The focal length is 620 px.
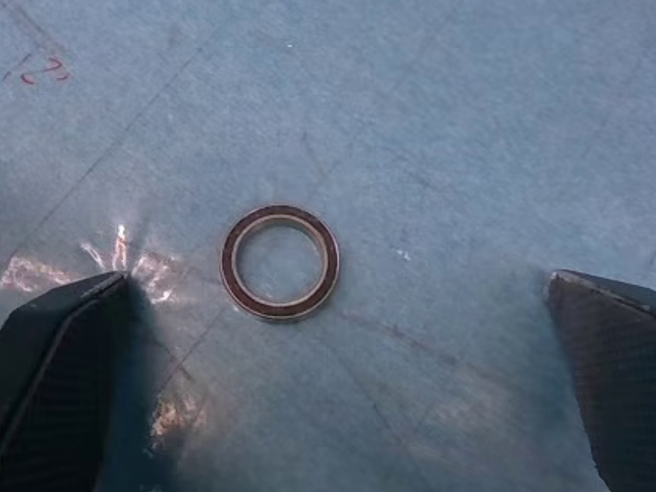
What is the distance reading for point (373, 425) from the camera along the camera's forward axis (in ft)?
0.332

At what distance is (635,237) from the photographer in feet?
0.398

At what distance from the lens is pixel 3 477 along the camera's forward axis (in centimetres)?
5.9

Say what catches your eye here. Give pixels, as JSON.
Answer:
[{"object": "small thin washer ring", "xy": [279, 260]}]

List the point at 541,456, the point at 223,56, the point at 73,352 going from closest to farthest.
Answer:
the point at 73,352, the point at 541,456, the point at 223,56

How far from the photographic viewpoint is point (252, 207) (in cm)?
11.3

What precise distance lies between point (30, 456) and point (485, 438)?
0.229 ft

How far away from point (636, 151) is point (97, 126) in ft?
0.354

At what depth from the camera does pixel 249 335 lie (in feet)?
0.342

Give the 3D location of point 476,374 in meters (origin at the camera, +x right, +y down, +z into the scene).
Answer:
(0.025, 0.021, 0.107)

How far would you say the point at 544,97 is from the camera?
131mm

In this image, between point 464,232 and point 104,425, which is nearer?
point 104,425

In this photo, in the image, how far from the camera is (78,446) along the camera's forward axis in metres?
0.076

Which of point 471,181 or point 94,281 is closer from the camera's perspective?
point 94,281

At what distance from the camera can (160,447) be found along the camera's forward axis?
96 millimetres

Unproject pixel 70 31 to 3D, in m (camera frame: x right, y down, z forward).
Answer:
(-0.053, -0.044, 0.121)

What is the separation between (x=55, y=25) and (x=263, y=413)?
8.9cm
